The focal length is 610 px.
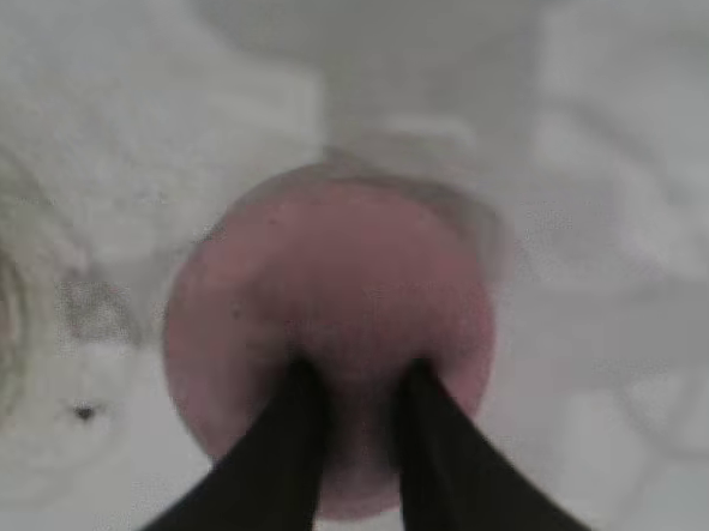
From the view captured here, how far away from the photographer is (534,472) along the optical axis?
18.0cm

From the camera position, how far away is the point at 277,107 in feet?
0.497

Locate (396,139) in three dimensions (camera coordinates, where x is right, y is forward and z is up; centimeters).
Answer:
(1.0, 15.1, 3.1)

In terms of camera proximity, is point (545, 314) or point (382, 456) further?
point (545, 314)

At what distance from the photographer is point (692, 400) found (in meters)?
0.167

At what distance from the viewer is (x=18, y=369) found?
0.182 m

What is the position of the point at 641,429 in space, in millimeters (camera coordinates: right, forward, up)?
(79, 171, -45)

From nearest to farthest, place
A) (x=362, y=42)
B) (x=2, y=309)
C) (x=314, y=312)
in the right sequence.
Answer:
(x=314, y=312)
(x=362, y=42)
(x=2, y=309)

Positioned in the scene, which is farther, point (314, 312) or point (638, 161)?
point (638, 161)

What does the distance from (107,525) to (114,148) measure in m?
0.121

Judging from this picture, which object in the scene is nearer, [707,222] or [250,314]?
[250,314]

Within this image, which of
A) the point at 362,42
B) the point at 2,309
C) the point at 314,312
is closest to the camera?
the point at 314,312

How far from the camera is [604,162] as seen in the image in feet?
0.487

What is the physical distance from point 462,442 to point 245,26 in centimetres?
10.8

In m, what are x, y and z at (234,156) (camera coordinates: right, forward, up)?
(-0.030, 0.156, 0.028)

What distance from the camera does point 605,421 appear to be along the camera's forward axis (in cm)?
17.1

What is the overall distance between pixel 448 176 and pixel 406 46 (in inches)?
1.29

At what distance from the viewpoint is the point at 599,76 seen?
0.143m

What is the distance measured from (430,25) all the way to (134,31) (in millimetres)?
71

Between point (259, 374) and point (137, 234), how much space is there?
0.213 ft

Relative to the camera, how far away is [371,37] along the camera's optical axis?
0.144m

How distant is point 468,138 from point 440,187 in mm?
14

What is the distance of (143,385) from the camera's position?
18.1 cm
